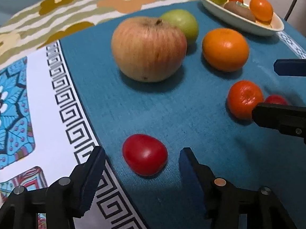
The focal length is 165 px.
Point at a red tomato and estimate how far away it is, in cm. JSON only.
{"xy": [144, 154], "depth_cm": 11.2}
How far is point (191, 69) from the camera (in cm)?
18.5
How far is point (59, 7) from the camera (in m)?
0.702
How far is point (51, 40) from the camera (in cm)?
53.3
